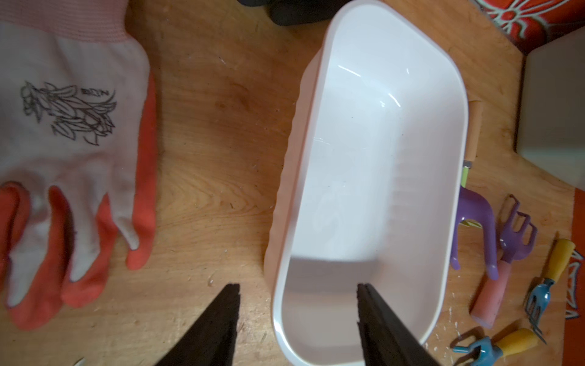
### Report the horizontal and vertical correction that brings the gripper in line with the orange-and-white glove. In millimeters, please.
left: 128; up: 57

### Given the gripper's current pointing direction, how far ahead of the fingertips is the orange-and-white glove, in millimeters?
57

